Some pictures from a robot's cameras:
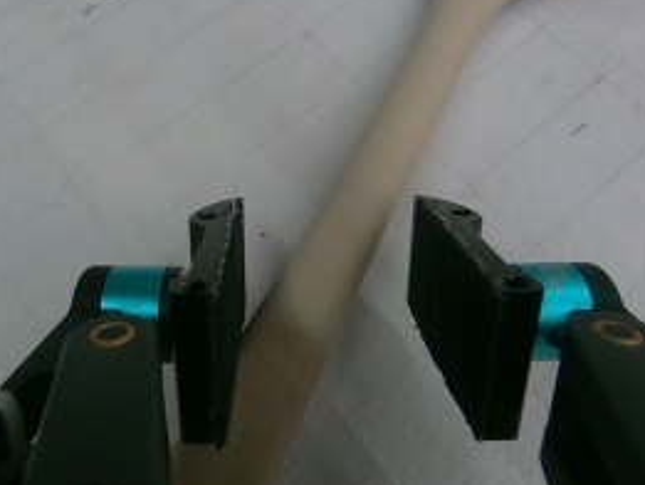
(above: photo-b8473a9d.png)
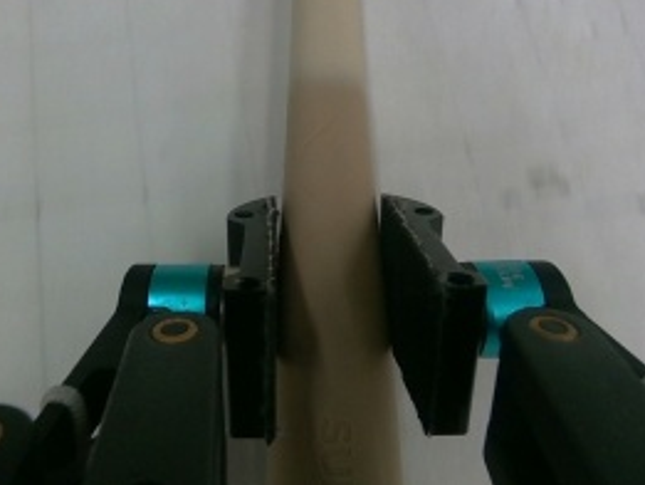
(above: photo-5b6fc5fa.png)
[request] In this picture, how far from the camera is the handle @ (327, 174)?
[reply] 94 millimetres
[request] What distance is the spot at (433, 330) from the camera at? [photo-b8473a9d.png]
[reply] 90 millimetres
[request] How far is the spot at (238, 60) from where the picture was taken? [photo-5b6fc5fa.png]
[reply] 123 millimetres
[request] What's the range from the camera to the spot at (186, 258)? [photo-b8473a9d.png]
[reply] 116 millimetres
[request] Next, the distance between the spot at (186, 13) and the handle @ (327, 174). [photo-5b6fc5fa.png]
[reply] 63 millimetres
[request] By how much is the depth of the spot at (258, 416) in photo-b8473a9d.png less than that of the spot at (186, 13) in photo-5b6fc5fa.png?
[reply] 33 millimetres
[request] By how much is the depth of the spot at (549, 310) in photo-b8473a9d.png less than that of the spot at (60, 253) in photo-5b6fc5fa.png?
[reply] 33 millimetres
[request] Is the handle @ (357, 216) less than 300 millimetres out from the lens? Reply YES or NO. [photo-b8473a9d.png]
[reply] YES
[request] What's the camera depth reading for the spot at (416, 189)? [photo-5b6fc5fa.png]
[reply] 119 millimetres
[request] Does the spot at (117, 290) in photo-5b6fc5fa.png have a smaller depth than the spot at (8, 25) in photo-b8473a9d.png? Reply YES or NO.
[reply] YES
